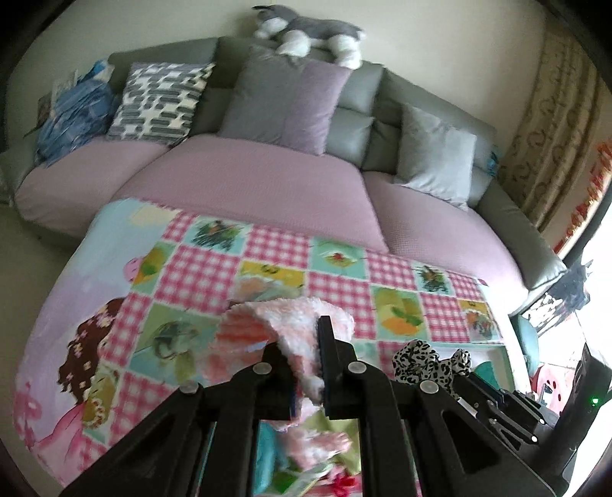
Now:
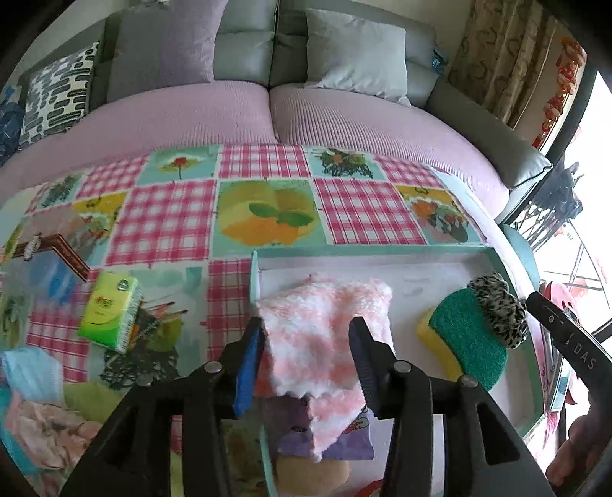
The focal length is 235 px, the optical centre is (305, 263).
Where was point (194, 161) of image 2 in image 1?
[350, 261]
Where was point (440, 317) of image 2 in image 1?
hidden
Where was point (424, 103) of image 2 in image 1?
[477, 203]
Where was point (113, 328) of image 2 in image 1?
hidden
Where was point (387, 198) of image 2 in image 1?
[454, 310]
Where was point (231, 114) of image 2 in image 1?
[354, 211]
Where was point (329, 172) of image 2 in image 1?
[426, 288]
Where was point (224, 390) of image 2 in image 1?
on the gripper
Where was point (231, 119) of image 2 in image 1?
[356, 217]
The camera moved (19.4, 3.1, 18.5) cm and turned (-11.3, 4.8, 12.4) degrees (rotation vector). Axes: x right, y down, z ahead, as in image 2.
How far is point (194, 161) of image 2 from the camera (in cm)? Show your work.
Match in image 1: (350, 261)
Lens distortion: too large to triangulate
Depth ~ 28.4 cm
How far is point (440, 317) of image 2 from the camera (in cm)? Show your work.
Match in image 1: hidden, so can't triangulate
Depth ~ 16.6 cm
